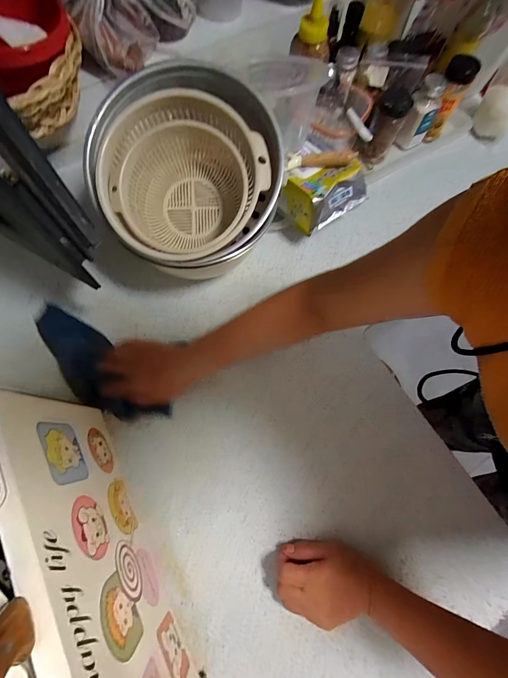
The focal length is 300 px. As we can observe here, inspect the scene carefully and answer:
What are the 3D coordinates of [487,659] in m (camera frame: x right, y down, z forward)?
(0.211, 0.288, 0.274)

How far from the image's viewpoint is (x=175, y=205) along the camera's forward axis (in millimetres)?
457

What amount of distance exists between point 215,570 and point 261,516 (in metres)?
0.09

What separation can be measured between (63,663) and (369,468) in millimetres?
382

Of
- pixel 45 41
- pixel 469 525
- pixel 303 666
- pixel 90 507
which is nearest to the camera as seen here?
pixel 90 507

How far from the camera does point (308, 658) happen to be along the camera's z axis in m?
0.38

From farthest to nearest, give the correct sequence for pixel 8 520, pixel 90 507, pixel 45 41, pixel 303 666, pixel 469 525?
pixel 45 41 → pixel 469 525 → pixel 303 666 → pixel 90 507 → pixel 8 520

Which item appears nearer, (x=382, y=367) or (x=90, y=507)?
(x=90, y=507)

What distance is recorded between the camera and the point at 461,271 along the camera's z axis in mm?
210

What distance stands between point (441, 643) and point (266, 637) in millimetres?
205

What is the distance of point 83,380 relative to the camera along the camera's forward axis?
1.500 ft

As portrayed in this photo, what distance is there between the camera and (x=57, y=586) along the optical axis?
0.21 meters

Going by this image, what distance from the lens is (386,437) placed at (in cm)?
45.2

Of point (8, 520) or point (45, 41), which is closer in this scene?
point (8, 520)

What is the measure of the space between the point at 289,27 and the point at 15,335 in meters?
0.82

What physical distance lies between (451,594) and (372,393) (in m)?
0.27

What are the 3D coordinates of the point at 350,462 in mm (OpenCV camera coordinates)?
(141, 180, 444)

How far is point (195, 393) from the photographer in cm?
45.8

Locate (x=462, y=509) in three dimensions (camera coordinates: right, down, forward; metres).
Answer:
(0.295, 0.241, 0.429)

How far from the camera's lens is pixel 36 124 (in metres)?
0.46

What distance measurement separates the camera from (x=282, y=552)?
0.40 meters

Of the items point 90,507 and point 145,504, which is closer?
point 90,507

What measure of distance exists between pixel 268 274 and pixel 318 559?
1.425 ft
